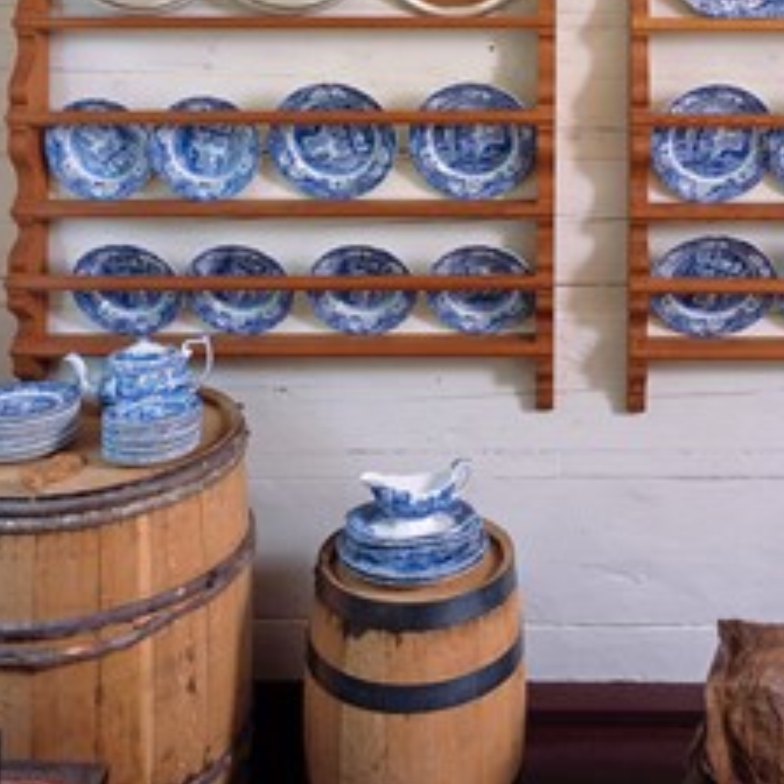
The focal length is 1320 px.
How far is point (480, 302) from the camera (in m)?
2.19
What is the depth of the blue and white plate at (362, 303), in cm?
218.9
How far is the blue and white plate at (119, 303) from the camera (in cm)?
218.6
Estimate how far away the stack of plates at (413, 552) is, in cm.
175.4
